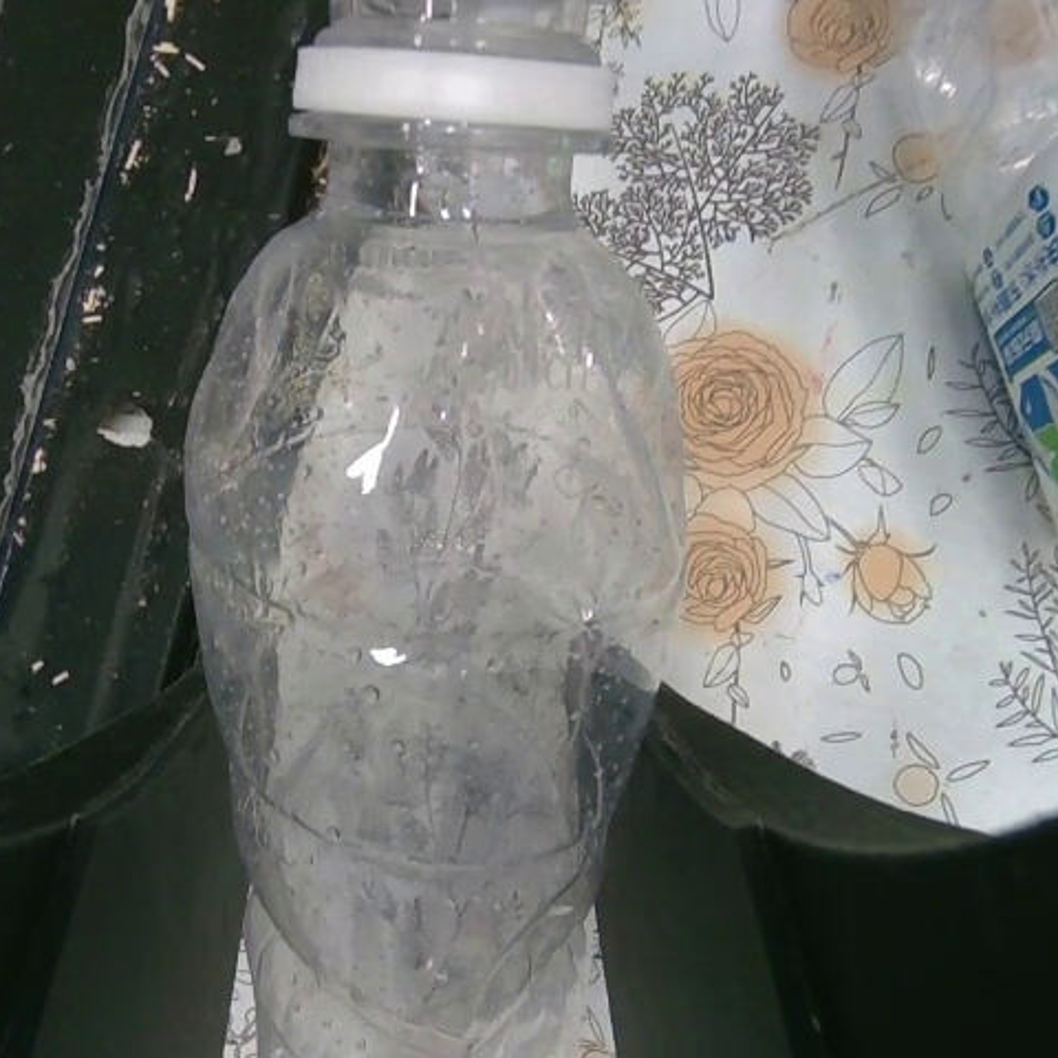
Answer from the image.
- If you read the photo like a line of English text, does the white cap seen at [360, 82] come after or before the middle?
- Before
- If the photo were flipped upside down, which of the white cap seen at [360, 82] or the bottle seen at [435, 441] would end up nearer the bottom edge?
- The white cap
